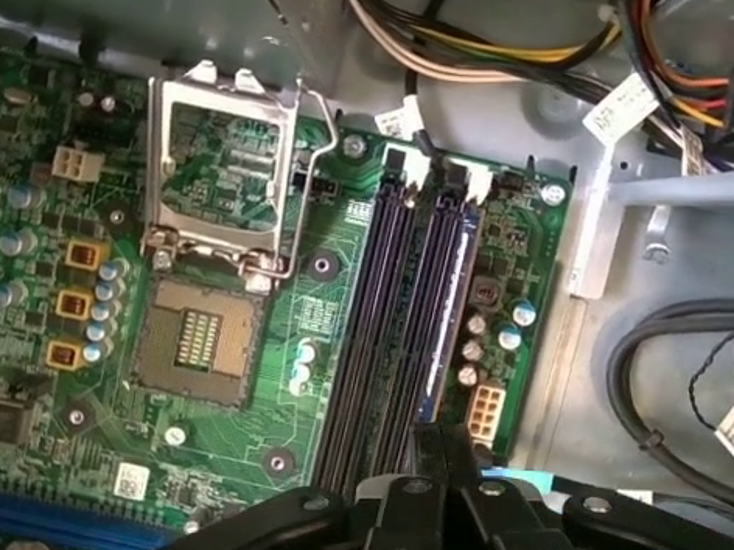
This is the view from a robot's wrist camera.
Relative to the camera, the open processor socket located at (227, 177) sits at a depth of 21.9 centimetres.
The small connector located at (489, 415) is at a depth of 21.7 centimetres.
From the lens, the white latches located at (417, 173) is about 19.8 centimetres away.
